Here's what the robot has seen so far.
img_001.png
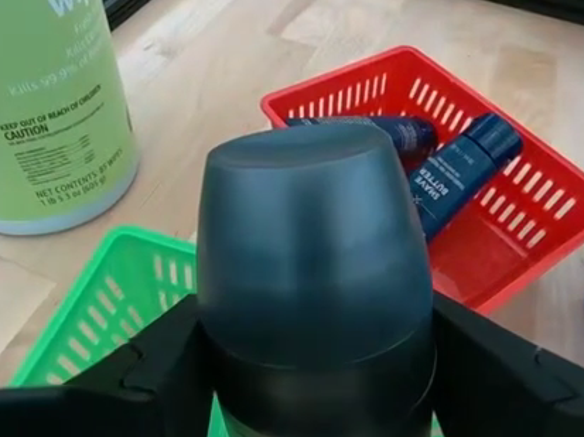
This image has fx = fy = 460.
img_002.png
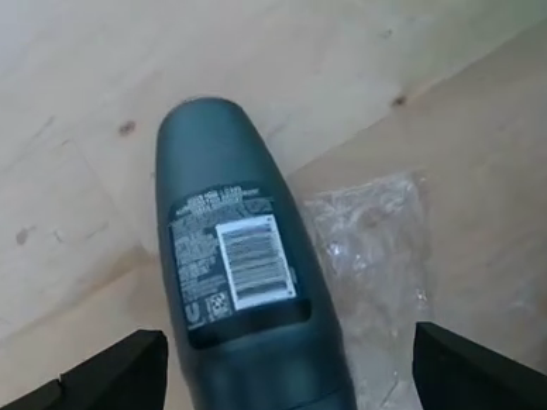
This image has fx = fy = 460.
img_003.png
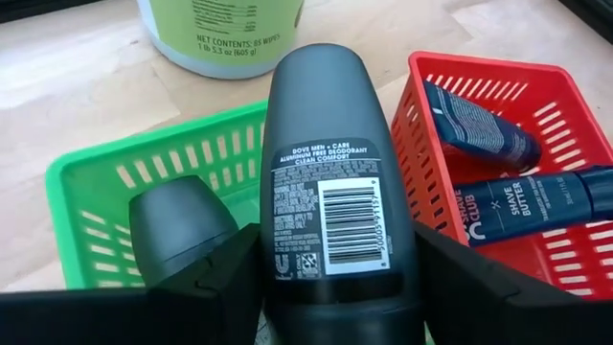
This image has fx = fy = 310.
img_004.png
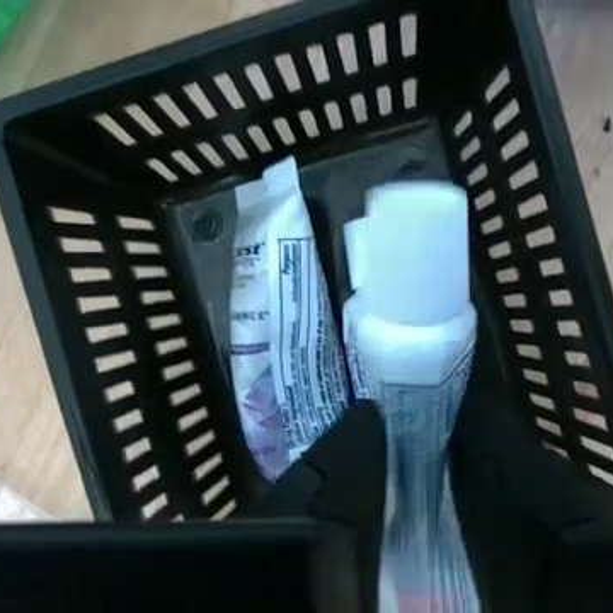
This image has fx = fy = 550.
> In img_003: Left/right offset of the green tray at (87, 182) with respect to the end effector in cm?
9.5 to the left
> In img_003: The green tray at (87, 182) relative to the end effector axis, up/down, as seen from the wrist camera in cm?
1.2 up
